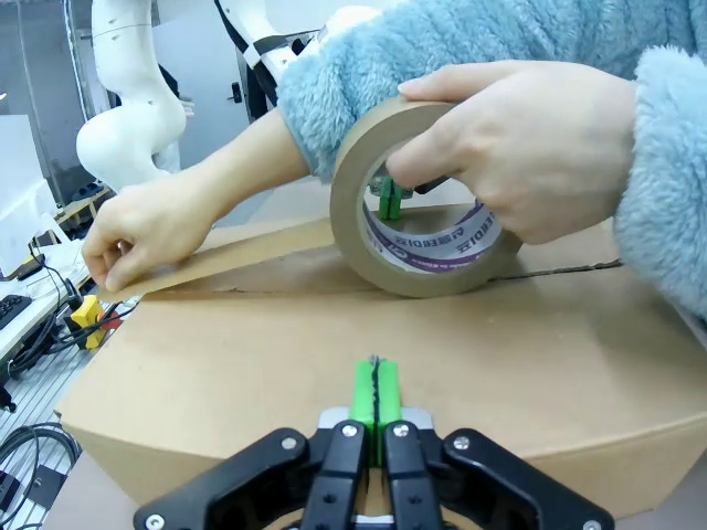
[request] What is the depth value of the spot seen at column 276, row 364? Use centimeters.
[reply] about 19.1 cm
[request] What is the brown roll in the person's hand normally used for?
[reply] It is normally used for sealing or binding items such as packages.
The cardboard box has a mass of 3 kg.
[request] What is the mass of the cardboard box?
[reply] The mass of the cardboard box is 3 kg.
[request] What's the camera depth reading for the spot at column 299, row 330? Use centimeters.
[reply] about 21.3 cm
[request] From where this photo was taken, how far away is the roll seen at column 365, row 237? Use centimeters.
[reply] about 21.1 cm
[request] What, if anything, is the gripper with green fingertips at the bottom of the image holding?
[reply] The gripper does not appear to be holding anything.
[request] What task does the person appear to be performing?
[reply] The person appears to be sealing a cardboard box with tape.
